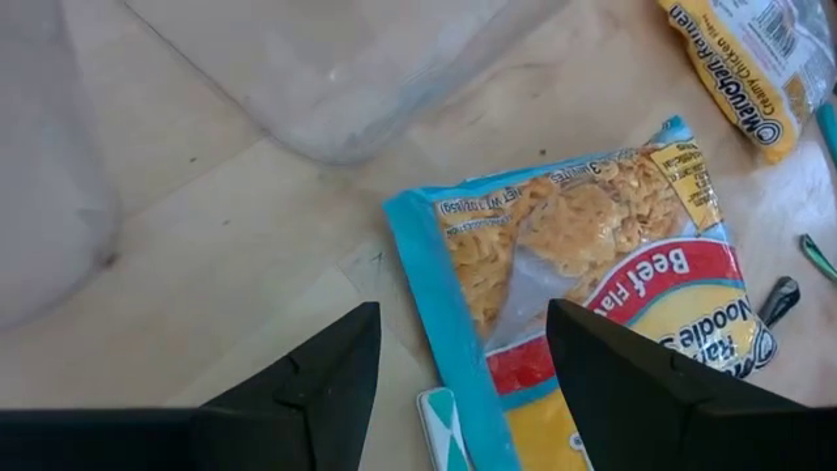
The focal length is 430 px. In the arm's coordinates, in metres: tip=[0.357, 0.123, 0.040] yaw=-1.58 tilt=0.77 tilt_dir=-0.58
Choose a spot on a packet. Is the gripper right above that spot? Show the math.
Packet: pixel (589, 276)
Spot straight below the gripper: (395, 326)
Error right in the image ≈ 0.054 m
Error up in the image ≈ 0.015 m
Image right, in the arm's axes = (cos(yaw), sin(yaw)) = (cos(-1.58), sin(-1.58)) = (-0.009, -1.000)
Image up, in the arm's axes = (-sin(yaw), cos(yaw)) = (1.000, -0.009)
Move = error right · image right + error up · image up = 0.054 · (-0.009, -1.000) + 0.015 · (1.000, -0.009) = (0.015, -0.054) m
New position = tip + move = (0.357, 0.123) + (0.015, -0.054) = (0.372, 0.069) m
Length of the move = √(0.015² + (-0.054)²) = 0.056 m
Lined up (within 0.02 m)? 0.056 ≥ 0.02, so no
